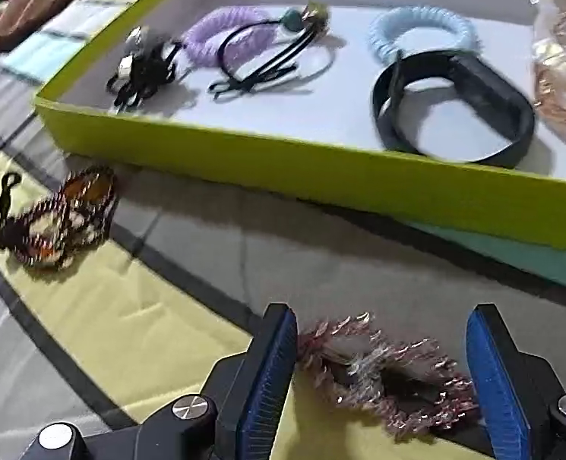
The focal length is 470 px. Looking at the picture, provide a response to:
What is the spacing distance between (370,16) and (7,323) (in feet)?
0.756

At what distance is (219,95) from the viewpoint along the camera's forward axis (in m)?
0.214

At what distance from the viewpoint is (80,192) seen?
195 mm

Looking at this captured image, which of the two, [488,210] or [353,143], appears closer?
[488,210]

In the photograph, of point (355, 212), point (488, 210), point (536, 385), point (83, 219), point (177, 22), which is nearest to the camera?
point (536, 385)

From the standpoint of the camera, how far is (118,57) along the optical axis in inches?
9.54

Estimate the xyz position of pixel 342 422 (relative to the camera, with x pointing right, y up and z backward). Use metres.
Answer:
(0.014, -0.052, -0.117)

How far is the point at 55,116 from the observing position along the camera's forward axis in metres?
0.195

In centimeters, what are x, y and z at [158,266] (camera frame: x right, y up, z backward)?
(-4.5, -1.3, -16.5)

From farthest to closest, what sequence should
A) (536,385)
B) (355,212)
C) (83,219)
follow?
1. (83,219)
2. (355,212)
3. (536,385)

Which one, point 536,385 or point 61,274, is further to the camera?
point 61,274

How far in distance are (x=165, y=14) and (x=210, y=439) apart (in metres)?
0.259

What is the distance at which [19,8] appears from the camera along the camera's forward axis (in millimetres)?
596

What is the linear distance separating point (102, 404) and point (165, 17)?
0.226 meters

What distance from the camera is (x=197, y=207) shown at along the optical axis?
0.177 meters

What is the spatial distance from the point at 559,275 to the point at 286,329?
85mm

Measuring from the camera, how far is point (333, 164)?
139 mm

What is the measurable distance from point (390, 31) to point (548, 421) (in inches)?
7.73

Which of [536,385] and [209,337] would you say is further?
[209,337]

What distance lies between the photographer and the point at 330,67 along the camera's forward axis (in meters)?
0.208

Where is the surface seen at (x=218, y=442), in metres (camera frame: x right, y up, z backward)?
(-0.013, -0.037, -0.076)

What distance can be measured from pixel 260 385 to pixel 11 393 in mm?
118

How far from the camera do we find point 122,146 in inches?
7.36
